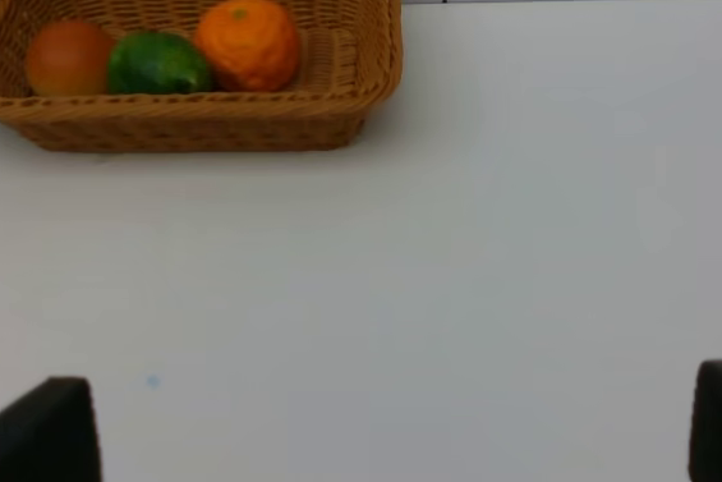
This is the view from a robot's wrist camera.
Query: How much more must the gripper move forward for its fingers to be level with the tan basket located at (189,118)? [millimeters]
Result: 381 millimeters
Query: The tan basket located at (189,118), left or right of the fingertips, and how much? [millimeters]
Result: left by 116 millimeters
